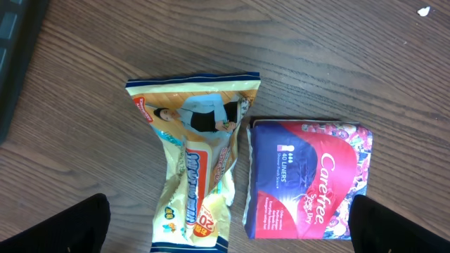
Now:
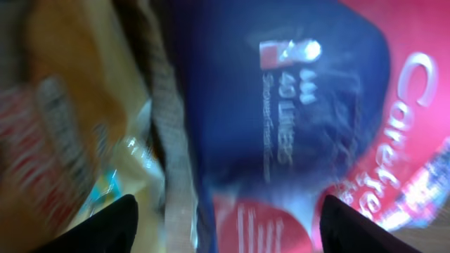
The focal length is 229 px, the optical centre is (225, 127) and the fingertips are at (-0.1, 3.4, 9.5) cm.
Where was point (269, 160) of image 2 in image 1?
[278, 179]
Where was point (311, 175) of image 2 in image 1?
[293, 189]
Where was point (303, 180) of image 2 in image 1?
[290, 191]
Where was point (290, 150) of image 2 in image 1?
[285, 177]
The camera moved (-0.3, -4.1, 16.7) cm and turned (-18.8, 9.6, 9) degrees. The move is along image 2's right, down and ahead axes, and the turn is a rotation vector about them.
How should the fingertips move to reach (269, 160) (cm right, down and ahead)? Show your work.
Same point in image 1: (278, 179)
Lens distortion: small
Without the rotation = (278, 179) rotated by (18.8, -9.6, -9) degrees = (239, 97)
Disparity in y = 97 - 160 = -63 px
Pixels from centre = 97 - 127 = -30 px
Depth = (focal length * move down - pixels from centre * move ahead) / disparity = (229 * (-4.1) - (-30) * 16.7) / (-63) = (-938.9 - (-501)) / (-63) = -437.9 / (-63) = 7.0 cm
Right of the camera = (x - centre x) * depth / focal length = (269 - 225) * 7.0 / 229 = 1.3 cm
Down from the camera = (y - centre y) * depth / focal length = (160 - 127) * 7.0 / 229 = 1.0 cm
Offset = (right, down, depth) - fingertips = (1.3, 1.0, 7.0) - (-0.1, 3.4, 9.5) = (1.4, -2.4, -2.5) cm
Would the fingertips close on that exact spot? no
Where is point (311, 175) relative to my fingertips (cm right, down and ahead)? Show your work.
Same point in image 1: (293, 189)
Lens distortion: small
Without the rotation = (293, 189) rotated by (18.8, -9.6, -9) degrees = (254, 104)
Disparity in y = 104 - 175 = -71 px
Pixels from centre = 104 - 127 = -23 px
Depth = (focal length * move down - pixels from centre * move ahead) / disparity = (229 * (-4.1) - (-23) * 16.7) / (-71) = (-938.9 - (-384.1)) / (-71) = -554.8 / (-71) = 7.8 cm
Right of the camera = (x - centre x) * depth / focal length = (311 - 225) * 7.8 / 229 = 2.9 cm
Down from the camera = (y - centre y) * depth / focal length = (175 - 127) * 7.8 / 229 = 1.6 cm
Offset = (right, down, depth) - fingertips = (2.9, 1.6, 7.8) - (-0.1, 3.4, 9.5) = (3.0, -1.8, -1.7) cm
Would the fingertips close on that exact spot? no
